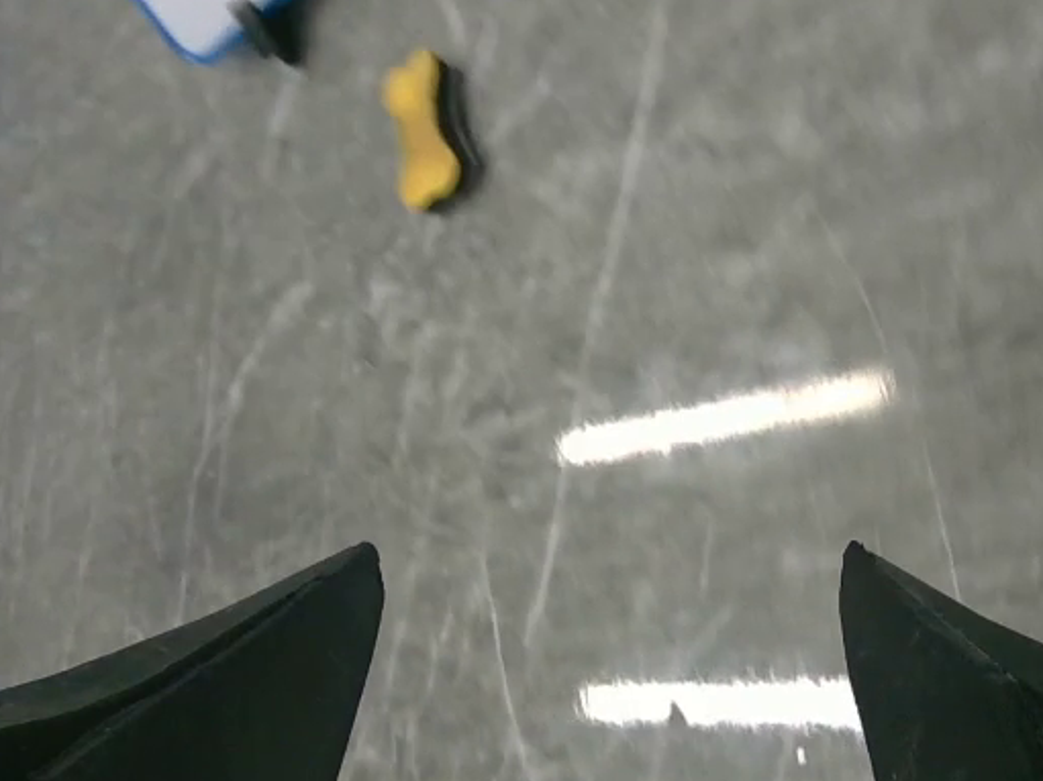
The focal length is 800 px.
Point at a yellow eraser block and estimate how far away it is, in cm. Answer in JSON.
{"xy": [429, 164], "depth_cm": 37.7}
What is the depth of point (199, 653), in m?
0.09
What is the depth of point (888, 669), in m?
0.12
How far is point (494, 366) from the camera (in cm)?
38.0
